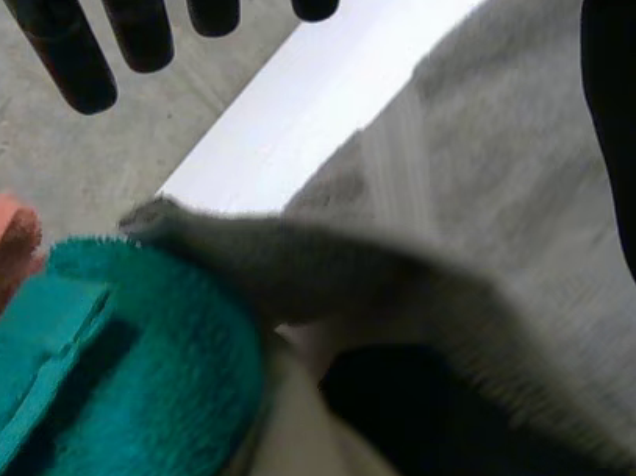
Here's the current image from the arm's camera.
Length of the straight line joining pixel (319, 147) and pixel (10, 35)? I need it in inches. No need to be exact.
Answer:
11 inches
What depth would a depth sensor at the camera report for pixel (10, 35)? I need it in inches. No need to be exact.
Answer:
20 inches
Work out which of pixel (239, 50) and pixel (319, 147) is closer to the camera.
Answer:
Pixel (319, 147)
